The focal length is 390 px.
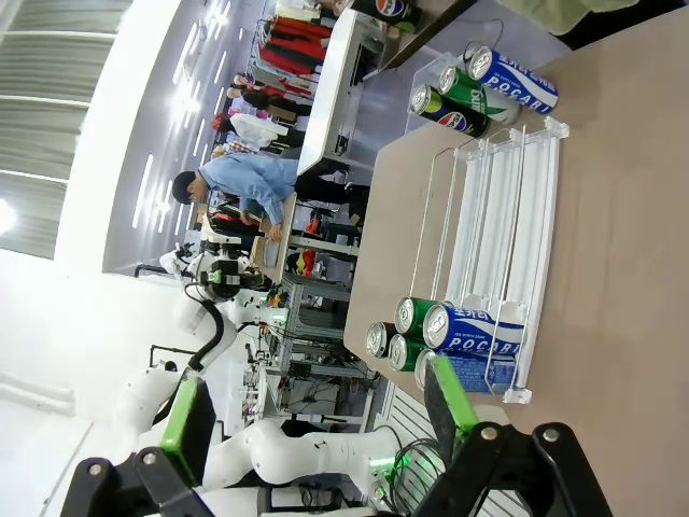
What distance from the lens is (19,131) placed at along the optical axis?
2.78 meters

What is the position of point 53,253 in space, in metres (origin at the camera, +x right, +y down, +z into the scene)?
(-2.846, -0.123, 3.079)

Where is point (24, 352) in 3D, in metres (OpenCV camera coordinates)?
(-3.273, 0.880, 2.967)

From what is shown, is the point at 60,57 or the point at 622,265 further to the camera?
the point at 60,57

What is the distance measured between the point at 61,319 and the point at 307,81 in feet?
11.71

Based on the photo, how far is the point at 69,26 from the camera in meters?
2.78

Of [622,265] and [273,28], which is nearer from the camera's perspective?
[622,265]

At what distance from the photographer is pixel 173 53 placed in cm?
354.9

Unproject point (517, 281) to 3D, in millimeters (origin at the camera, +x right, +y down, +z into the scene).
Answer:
(241, 22, 518)

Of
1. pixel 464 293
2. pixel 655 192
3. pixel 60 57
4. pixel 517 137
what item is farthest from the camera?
pixel 60 57

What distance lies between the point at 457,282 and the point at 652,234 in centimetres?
35.8

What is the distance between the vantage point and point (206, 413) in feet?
0.41

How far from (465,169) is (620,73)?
0.35 metres

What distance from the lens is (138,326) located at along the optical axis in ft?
11.22

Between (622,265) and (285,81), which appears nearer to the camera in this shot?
(622,265)

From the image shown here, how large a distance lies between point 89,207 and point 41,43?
194.7 cm

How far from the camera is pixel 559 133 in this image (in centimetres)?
46.5

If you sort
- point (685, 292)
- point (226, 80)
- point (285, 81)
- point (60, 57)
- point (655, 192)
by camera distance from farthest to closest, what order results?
point (226, 80)
point (285, 81)
point (60, 57)
point (655, 192)
point (685, 292)

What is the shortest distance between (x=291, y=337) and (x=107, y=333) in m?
2.13

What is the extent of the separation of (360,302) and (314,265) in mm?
2700

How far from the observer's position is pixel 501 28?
1.89m

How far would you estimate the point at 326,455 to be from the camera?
903mm

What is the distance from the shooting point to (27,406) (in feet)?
9.72
